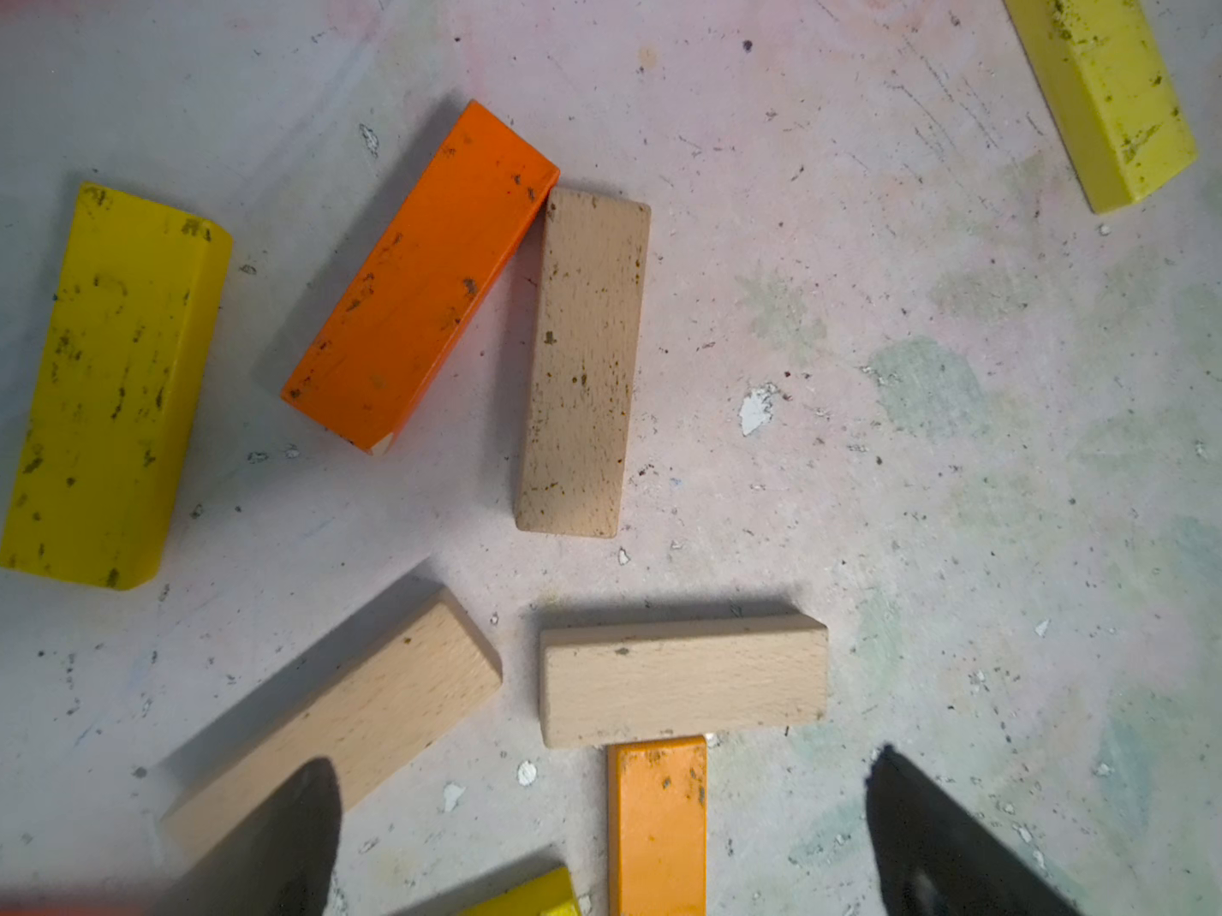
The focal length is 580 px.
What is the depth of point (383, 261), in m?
0.15
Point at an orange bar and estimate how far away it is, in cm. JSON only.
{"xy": [395, 325], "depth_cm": 15.0}
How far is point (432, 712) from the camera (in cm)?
15.8
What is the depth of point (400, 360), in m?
0.15
